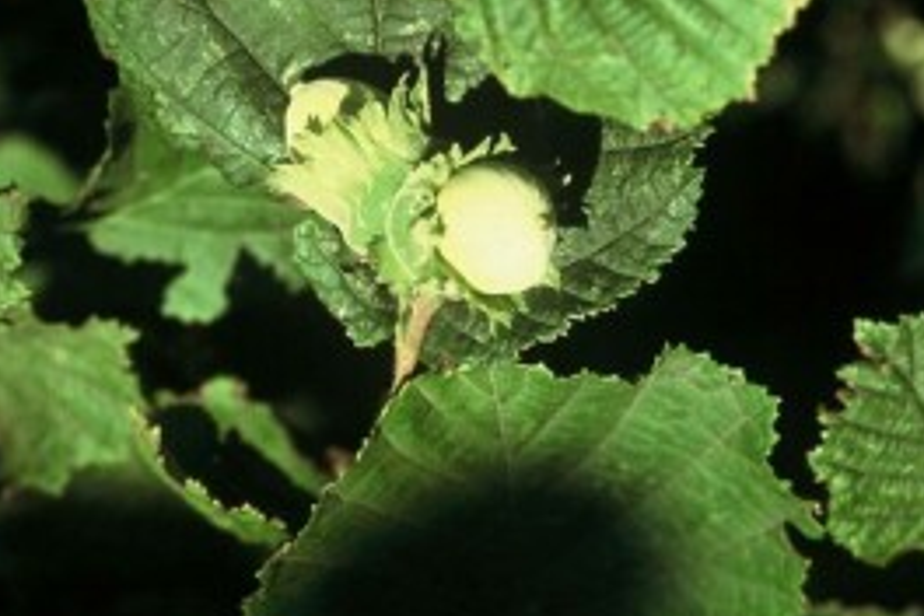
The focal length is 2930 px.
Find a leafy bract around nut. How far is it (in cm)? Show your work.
Position in the image: (414, 197)
Edges: (288, 110), (551, 281)
Apparent size = √((551 - 288)² + (281 - 110)²) = 314 px
Actual size ≈ 4.0 cm
Depth = focal length · actual size / apparent size = 2930 · 4.0 / 314 = 37.3 cm
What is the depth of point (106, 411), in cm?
43.5
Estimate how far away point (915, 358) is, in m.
0.396
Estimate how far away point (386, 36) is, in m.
0.392
